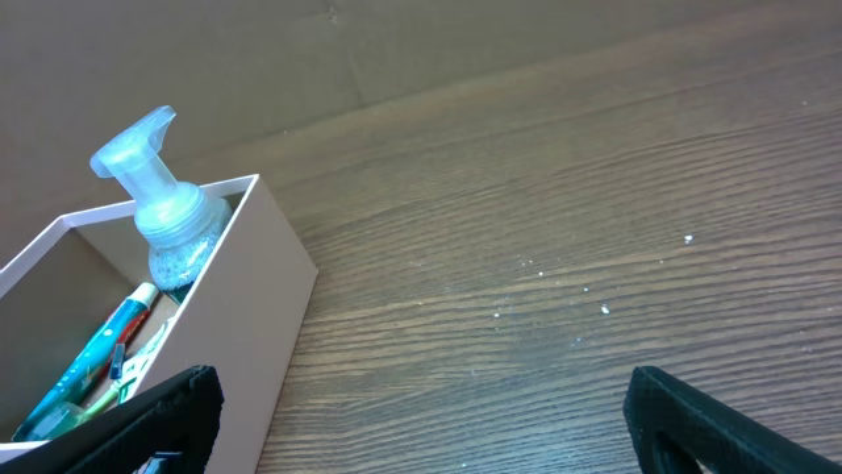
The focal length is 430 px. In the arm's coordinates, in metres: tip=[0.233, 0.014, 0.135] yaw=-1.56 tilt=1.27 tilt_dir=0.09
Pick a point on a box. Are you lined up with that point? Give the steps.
Box: pixel (76, 270)
Spot straight below the gripper: below the image
Gap right in the image ≈ -0.312 m
Gap up in the image ≈ 0.186 m
Image right, in the arm's axes = (cos(yaw), sin(yaw)) = (cos(-1.56), sin(-1.56)) = (0.011, -1.000)
Image up, in the arm's axes = (-sin(yaw), cos(yaw)) = (1.000, 0.011)
Move = gap right · image right + gap up · image up = -0.312 · (0.011, -1.000) + 0.186 · (1.000, 0.011) = (0.183, 0.314) m
Goal = tip + move = (0.233, 0.014) + (0.183, 0.314) = (0.416, 0.328) m
Distance to move = √(0.183² + 0.314²) = 0.363 m
Lined up (within 0.02 m)? 0.363 ≥ 0.02, so no
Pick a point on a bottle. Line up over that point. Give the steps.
Bottle: pixel (182, 217)
Spot straight below the gripper: below the image
Gap right in the image ≈ -0.158 m
Gap up in the image ≈ 0.150 m
Image right, in the arm's axes = (cos(yaw), sin(yaw)) = (cos(-1.56), sin(-1.56)) = (0.011, -1.000)
Image up, in the arm's axes = (-sin(yaw), cos(yaw)) = (1.000, 0.011)
Move = gap right · image right + gap up · image up = -0.158 · (0.011, -1.000) + 0.150 · (1.000, 0.011) = (0.148, 0.160) m
Goal = tip + move = (0.233, 0.014) + (0.148, 0.160) = (0.381, 0.174) m
Distance to move = √(0.148² + 0.160²) = 0.218 m
Lined up to begin with (within 0.02 m)? 0.218 ≥ 0.02, so no
